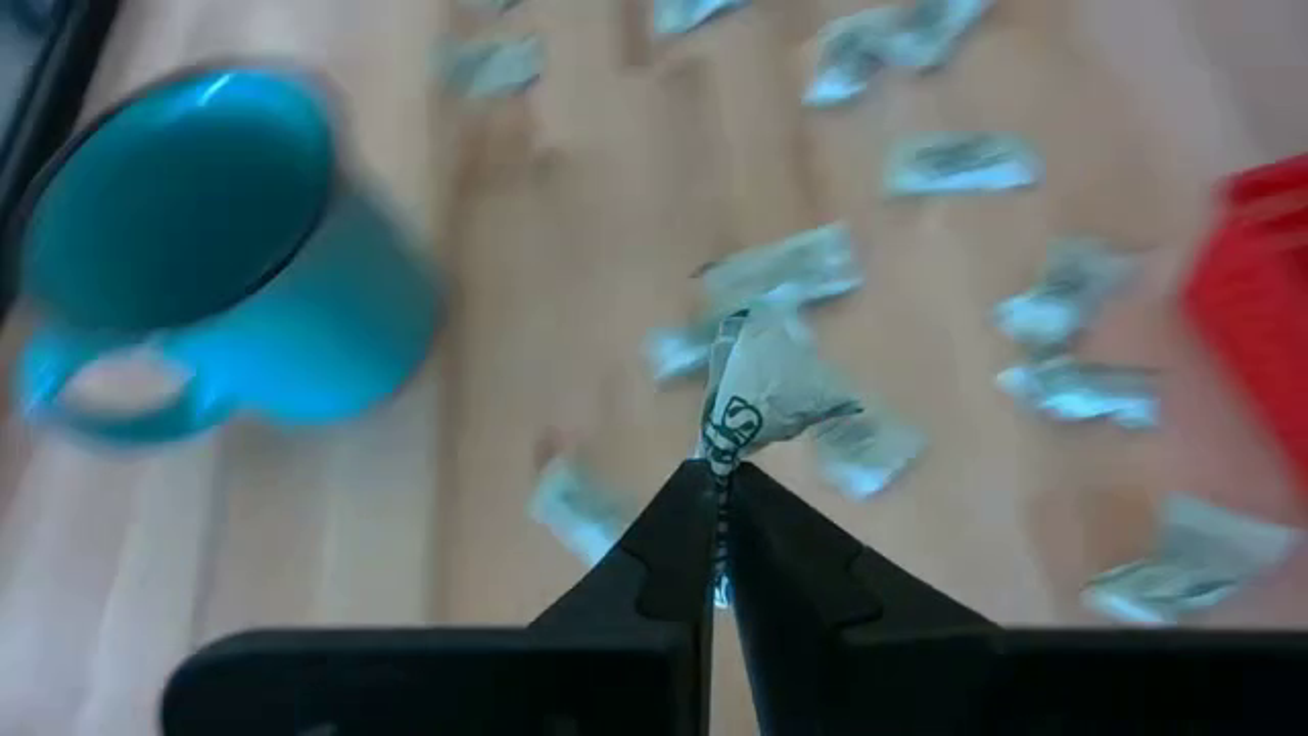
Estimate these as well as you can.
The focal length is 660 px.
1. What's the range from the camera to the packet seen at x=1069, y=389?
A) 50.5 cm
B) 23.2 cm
B)
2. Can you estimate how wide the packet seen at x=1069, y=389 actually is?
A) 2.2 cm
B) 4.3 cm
A)
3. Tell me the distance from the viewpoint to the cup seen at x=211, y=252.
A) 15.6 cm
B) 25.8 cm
B)
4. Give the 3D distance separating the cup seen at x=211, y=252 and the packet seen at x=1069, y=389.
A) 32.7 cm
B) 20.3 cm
A)
